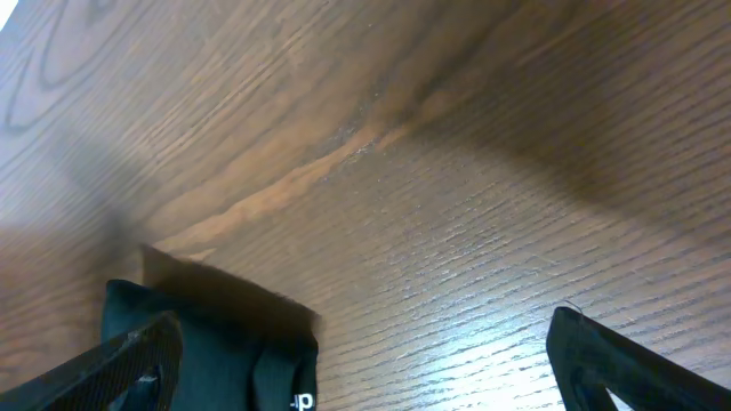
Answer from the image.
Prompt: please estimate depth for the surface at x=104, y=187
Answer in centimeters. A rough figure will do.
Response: 32 centimeters.

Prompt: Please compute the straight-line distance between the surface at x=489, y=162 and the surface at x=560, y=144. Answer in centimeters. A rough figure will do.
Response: 3 centimeters.

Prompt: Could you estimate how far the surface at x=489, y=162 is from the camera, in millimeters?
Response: 170 millimeters.

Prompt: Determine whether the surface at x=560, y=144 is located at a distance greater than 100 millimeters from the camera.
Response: Yes.

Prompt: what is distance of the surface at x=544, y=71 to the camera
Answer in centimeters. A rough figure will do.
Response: 16 centimeters.

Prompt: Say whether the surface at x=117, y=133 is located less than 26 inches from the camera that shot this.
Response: Yes.

